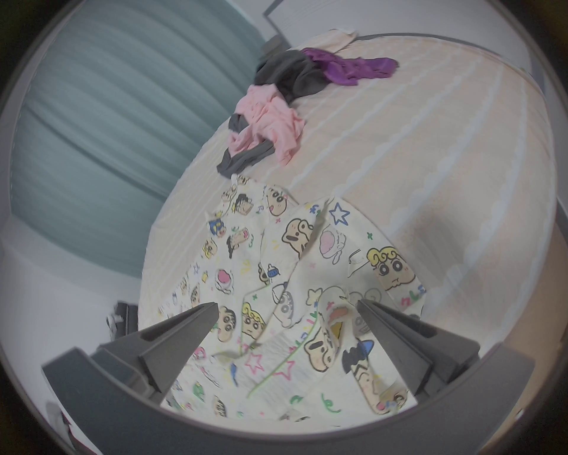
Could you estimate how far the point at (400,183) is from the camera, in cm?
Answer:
Close to 14.3 cm.
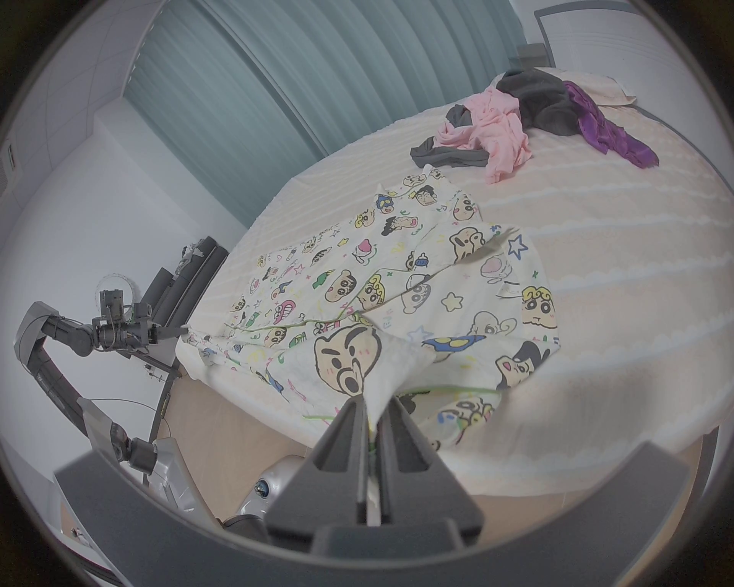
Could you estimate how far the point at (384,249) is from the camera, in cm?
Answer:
Close to 29.3 cm.
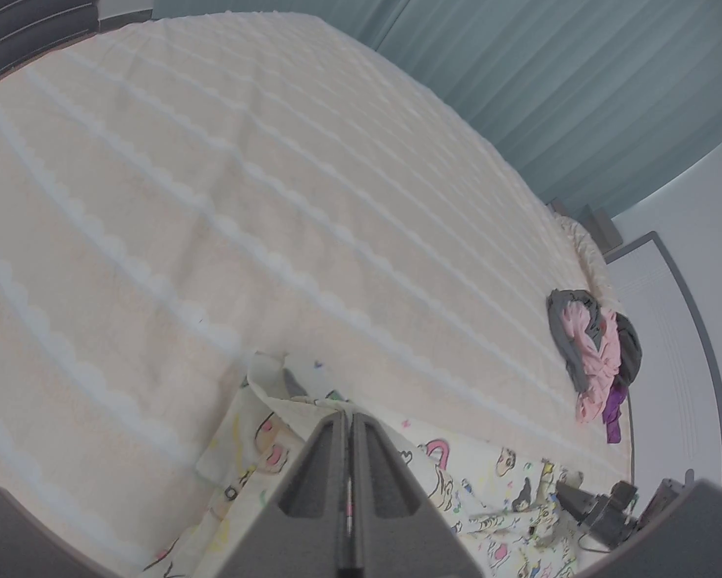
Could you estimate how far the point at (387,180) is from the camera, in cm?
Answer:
Close to 35.9 cm.
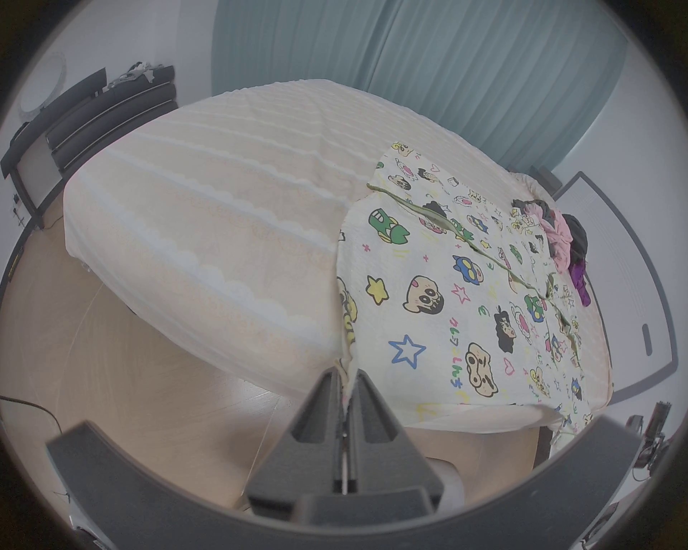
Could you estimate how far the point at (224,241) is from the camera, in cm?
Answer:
Close to 14.5 cm.
